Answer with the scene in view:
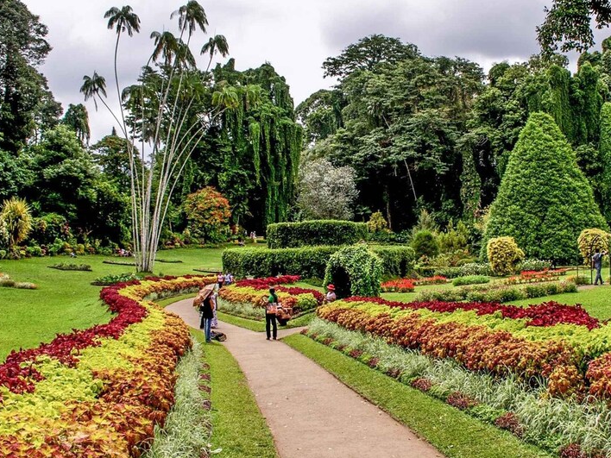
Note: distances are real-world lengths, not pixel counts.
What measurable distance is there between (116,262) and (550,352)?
3092 centimetres

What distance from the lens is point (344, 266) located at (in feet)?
61.7

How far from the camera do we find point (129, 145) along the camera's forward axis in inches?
1215

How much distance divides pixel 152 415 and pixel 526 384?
14.3 feet

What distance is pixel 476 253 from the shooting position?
36099 mm

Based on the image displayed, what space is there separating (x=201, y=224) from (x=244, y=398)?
38887 mm

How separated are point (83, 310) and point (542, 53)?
14608mm

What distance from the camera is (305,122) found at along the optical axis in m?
66.2

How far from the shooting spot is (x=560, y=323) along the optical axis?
26.3 feet

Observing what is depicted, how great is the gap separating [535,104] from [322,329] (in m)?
28.0

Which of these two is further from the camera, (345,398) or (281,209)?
(281,209)

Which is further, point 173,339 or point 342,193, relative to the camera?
point 342,193

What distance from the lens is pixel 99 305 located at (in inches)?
705

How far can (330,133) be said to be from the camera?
61.7 meters

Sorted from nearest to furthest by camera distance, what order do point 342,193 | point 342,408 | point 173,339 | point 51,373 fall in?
point 51,373 → point 342,408 → point 173,339 → point 342,193

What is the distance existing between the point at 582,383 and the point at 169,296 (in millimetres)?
22608

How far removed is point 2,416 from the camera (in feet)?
16.1

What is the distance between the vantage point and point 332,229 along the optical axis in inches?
1160

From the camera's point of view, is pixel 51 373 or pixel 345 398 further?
pixel 345 398

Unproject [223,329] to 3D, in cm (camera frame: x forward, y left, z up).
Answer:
(1779, 247, -309)

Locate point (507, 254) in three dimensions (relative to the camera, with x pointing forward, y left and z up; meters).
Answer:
(25.35, -9.15, -1.18)

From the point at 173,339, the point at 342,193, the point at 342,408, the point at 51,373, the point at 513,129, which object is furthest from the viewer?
the point at 342,193

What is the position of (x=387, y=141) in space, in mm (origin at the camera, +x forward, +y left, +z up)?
(46096, -6709, 7155)
